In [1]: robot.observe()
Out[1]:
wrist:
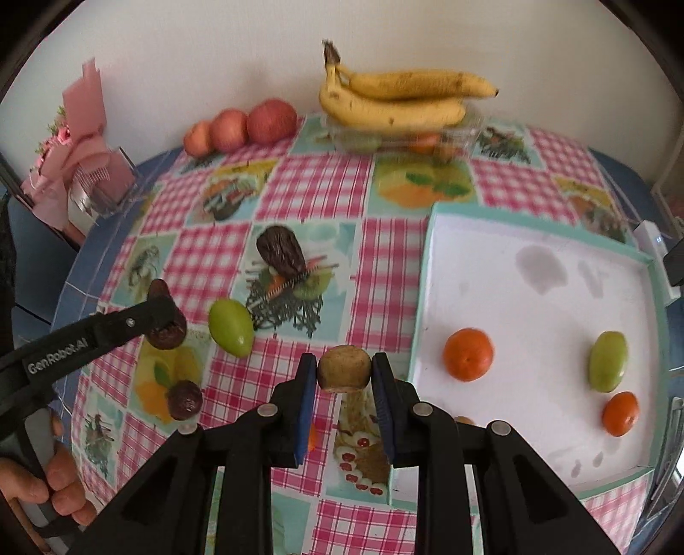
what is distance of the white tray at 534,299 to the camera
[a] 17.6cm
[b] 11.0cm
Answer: a
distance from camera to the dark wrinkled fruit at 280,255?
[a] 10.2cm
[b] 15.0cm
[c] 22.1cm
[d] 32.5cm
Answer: c
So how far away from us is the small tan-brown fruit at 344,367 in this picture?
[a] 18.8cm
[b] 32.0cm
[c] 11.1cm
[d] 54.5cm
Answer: c
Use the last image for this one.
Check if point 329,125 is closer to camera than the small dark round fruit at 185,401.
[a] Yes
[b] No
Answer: b
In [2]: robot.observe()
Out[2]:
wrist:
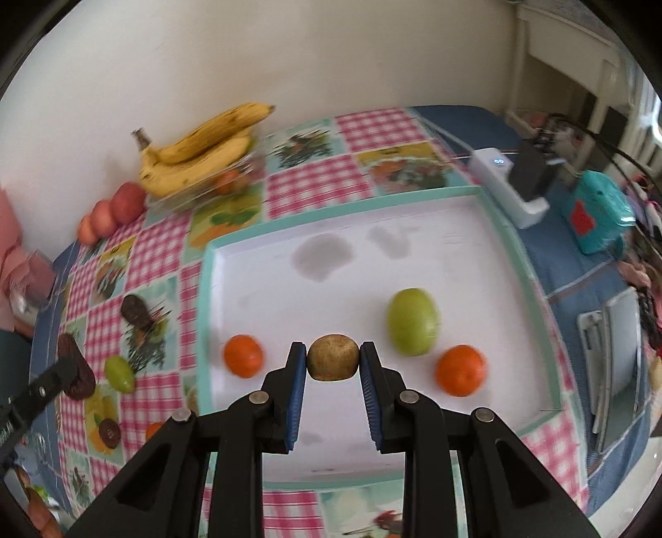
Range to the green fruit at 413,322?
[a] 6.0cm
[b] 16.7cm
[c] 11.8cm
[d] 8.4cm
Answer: b
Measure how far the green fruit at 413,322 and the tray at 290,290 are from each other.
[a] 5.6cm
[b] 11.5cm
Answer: b
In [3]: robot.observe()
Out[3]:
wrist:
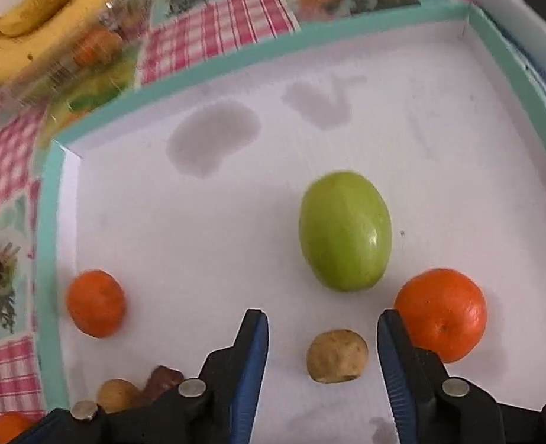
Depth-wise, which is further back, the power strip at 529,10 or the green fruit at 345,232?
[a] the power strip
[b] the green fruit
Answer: a
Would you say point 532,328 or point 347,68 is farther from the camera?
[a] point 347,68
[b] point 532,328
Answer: a
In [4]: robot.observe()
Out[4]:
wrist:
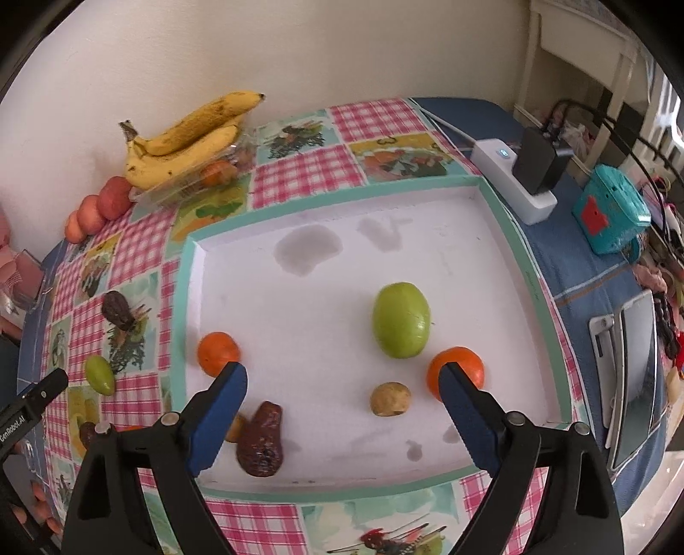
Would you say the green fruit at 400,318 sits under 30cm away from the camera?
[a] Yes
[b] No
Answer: a
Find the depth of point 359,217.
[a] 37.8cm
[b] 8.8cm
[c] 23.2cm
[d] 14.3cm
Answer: c
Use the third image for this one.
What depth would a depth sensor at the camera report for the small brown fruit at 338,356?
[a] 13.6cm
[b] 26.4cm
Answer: a
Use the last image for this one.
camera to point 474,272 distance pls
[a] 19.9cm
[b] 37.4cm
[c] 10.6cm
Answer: a
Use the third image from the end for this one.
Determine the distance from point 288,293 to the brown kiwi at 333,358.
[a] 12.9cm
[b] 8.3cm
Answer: a
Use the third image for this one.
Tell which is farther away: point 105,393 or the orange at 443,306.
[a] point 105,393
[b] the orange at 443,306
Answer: a
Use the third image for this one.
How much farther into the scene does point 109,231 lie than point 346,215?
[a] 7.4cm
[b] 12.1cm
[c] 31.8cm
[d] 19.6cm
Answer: a
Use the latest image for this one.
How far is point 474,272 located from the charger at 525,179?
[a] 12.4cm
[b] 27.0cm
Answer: a
